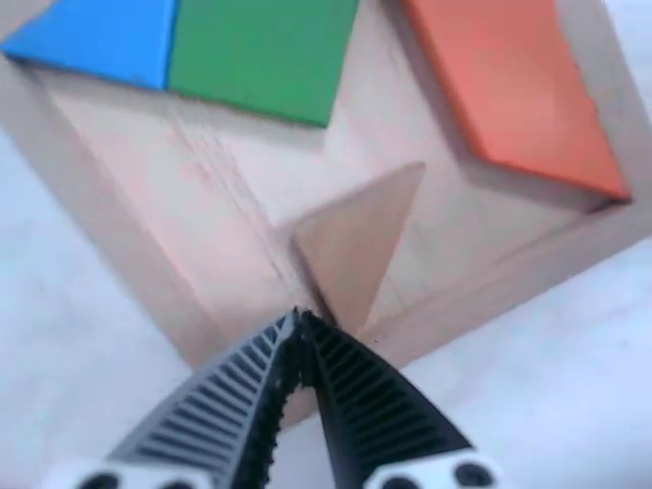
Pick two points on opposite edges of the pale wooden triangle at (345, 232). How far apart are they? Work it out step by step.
Real span ≈ 2.5 cm
Edges: (304, 216), (394, 251)
Span in the image = √((394 − 304)² + (251 − 216)²) = 97 px
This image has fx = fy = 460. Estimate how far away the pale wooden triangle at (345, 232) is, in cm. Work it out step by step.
Distance from the camera = focal length × real span ÷ span in the image = 460 × 2.5 ÷ 97 = 11.9 cm
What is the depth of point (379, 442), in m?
0.084
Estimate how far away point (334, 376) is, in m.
0.102
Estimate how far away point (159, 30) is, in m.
0.096
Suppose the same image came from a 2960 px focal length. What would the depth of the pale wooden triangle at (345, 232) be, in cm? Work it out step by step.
Distance from the camera = focal length × real span ÷ span in the image = 2960 × 2.5 ÷ 97 = 76.3 cm
